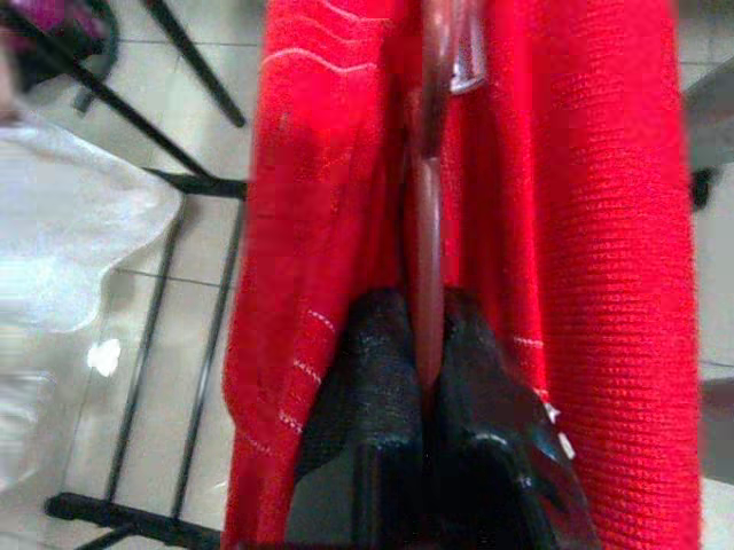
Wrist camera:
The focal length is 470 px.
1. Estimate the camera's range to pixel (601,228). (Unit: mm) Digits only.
81
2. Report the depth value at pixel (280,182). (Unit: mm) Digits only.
89
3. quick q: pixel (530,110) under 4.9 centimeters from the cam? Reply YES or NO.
NO
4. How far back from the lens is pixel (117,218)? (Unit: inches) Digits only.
25.5
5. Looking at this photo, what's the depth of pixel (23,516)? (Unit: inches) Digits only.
32.9
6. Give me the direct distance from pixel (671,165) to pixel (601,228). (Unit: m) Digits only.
0.017
